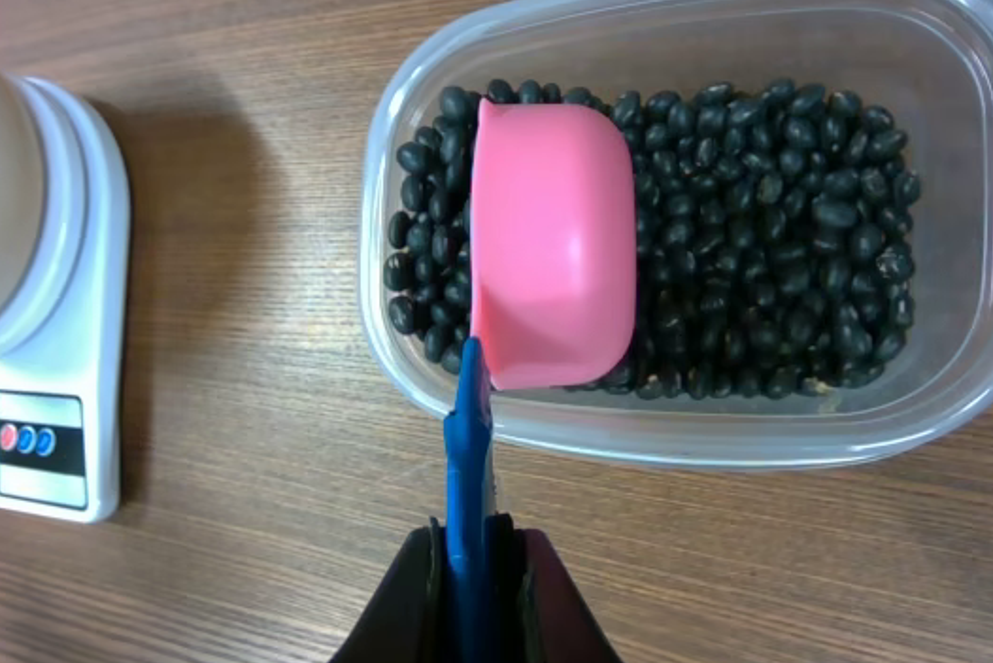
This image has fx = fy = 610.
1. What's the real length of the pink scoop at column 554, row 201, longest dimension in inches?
2.5
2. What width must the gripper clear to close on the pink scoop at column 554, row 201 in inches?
1.4
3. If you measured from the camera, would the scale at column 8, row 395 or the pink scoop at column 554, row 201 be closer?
pink scoop
